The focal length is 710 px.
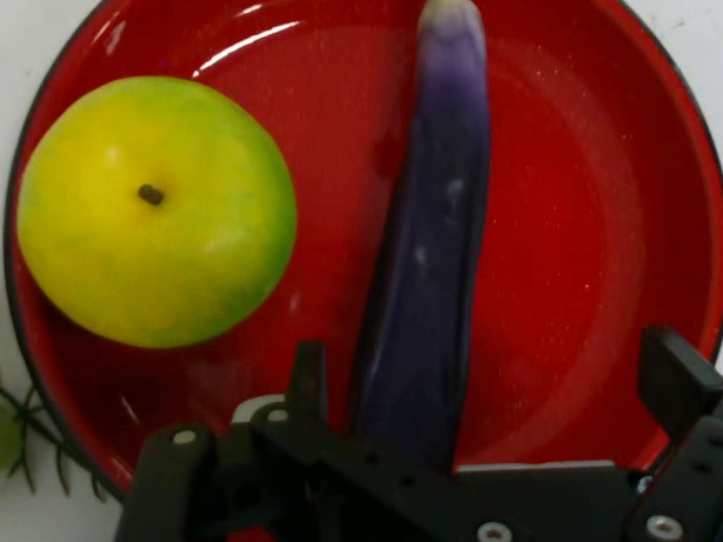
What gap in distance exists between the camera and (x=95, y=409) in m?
0.22

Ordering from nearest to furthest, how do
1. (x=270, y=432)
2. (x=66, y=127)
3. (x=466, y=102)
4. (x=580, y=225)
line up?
1. (x=270, y=432)
2. (x=66, y=127)
3. (x=466, y=102)
4. (x=580, y=225)

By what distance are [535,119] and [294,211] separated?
0.11 m

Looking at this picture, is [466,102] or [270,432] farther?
[466,102]

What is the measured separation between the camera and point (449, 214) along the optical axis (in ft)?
0.75

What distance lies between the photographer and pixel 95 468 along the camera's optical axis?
21.3 cm

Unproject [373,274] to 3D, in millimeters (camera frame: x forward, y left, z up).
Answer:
(254, -4, -1)

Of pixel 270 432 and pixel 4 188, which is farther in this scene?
pixel 4 188

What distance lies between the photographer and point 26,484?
0.795ft

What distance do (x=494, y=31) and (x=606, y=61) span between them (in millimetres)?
44

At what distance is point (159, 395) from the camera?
0.804ft

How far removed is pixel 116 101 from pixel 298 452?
0.413 feet

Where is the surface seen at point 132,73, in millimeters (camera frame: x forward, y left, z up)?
(258, 82, 71)

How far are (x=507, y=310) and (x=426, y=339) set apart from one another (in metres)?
0.05

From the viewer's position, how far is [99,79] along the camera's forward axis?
0.814ft

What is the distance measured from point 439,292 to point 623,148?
10.1cm

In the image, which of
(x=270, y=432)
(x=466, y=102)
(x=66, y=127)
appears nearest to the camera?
(x=270, y=432)

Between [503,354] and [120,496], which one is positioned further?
[503,354]

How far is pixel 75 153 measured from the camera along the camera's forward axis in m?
0.20

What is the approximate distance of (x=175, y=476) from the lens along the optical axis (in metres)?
0.12

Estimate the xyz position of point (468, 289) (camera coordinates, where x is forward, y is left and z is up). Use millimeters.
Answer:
(227, -34, -6)

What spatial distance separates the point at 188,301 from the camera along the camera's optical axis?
200 millimetres

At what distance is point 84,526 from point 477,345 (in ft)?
0.49
